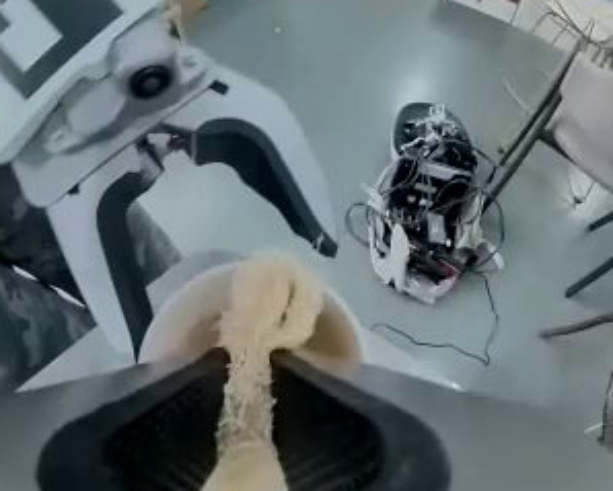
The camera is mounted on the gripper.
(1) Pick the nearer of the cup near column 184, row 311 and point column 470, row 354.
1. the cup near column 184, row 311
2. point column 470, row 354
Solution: 1
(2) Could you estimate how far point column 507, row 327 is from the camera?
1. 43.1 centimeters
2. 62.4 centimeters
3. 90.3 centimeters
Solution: 3
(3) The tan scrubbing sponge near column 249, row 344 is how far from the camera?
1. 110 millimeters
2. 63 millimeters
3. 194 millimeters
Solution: 1
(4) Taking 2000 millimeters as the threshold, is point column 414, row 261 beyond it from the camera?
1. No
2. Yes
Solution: 1
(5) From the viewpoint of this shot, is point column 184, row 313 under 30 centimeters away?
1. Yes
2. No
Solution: 1
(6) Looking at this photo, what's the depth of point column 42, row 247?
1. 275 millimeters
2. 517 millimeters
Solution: 1
